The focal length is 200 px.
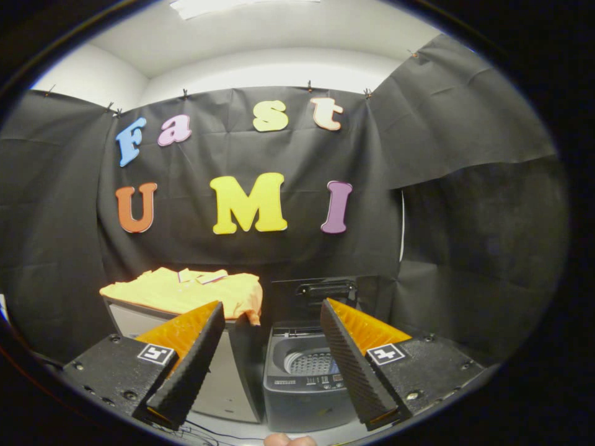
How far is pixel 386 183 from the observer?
3.074ft

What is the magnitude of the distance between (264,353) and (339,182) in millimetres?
904

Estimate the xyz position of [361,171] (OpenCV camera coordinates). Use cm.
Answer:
(33.2, -30.0, 96.5)

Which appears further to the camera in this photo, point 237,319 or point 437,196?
point 437,196

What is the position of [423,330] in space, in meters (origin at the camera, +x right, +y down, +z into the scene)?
(0.558, 0.516, 0.595)

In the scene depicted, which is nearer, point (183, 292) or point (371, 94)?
point (183, 292)

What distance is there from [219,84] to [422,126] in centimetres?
116.8

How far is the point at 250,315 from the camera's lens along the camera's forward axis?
1.257 ft

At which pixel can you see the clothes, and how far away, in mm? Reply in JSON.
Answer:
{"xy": [184, 291], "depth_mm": 419}

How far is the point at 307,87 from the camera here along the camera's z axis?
93.6 centimetres

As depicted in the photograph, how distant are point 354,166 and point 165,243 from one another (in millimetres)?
1095

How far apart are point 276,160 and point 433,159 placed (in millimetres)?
714

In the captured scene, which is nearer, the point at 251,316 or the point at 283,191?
the point at 251,316

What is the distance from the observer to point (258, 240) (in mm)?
955

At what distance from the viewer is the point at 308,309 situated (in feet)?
1.929

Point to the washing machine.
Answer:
[302, 384]

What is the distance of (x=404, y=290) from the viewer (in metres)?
0.794

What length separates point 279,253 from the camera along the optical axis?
0.974 meters

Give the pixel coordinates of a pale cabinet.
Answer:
[221, 384]

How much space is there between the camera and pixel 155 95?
0.836 m
